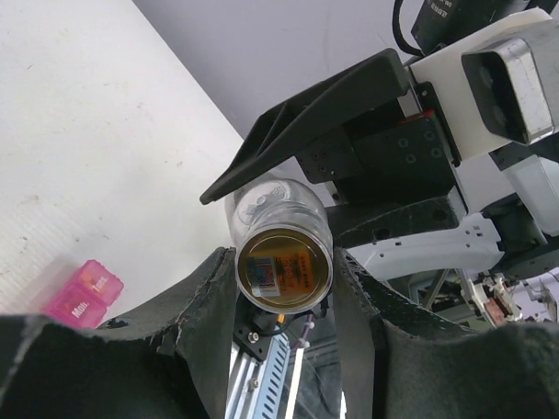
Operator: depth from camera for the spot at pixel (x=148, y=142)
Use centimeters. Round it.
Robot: 47 centimeters from the camera.
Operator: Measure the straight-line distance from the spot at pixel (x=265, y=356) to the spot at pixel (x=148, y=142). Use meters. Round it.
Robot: My estimate is 0.32 meters.
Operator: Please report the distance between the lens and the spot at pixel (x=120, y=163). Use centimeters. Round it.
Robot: I'd estimate 42 centimeters.
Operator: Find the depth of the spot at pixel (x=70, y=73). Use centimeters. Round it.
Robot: Depth: 42 centimeters.
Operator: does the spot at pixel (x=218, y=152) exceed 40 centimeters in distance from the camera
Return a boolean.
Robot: true
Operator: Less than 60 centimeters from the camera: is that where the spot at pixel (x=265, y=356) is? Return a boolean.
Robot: true
